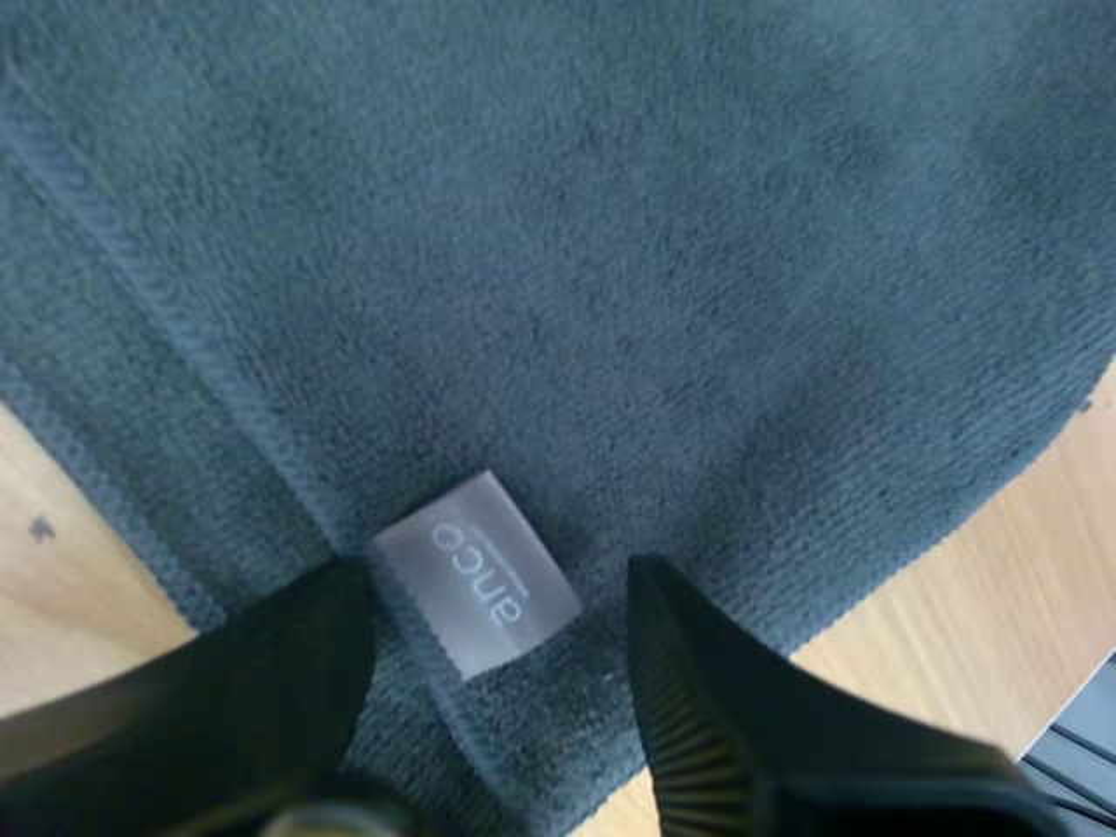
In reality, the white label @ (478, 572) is 2 cm wide.
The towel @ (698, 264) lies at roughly 12 cm from the camera.
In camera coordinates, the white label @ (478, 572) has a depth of 10 cm.
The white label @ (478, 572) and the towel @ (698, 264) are 6 cm apart.
